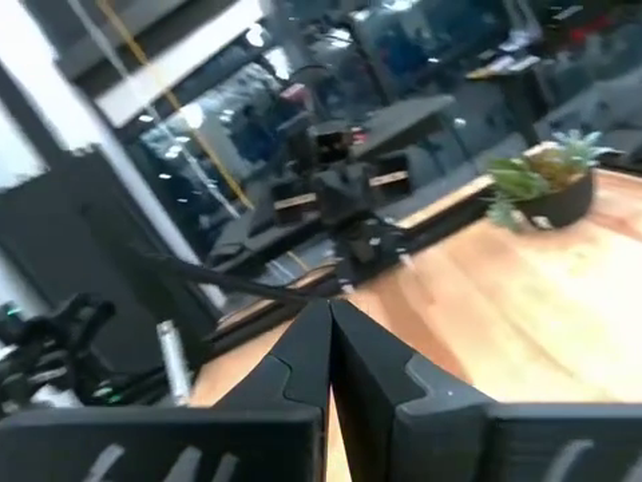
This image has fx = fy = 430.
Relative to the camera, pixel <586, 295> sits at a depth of 45.2 centimeters.
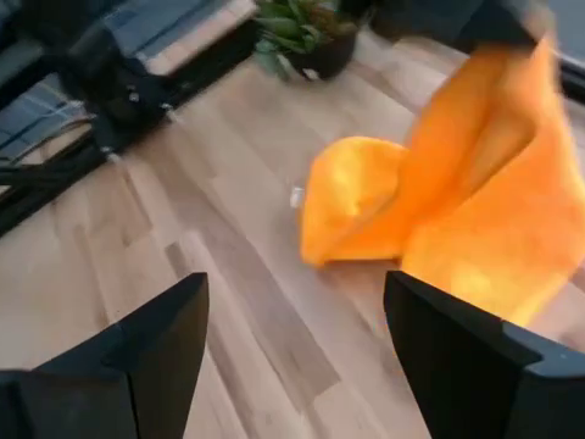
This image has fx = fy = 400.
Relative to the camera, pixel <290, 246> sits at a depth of 39.5 centimeters.
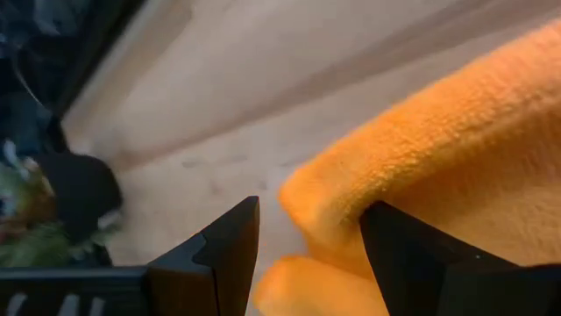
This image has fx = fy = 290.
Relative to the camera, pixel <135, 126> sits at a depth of 24.3 centimeters.
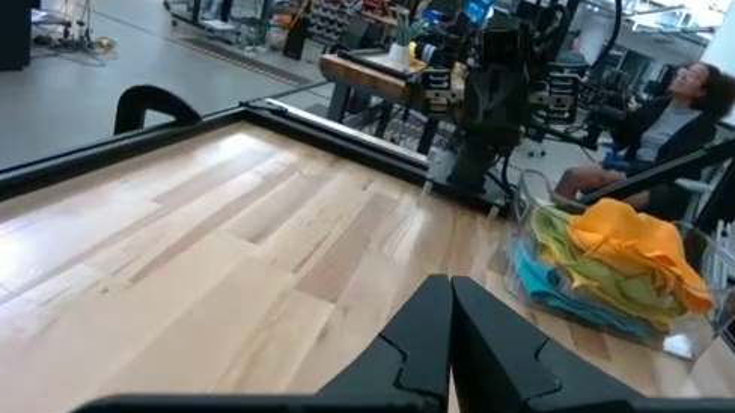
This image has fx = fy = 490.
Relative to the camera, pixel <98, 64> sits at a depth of 370.6 centimeters.
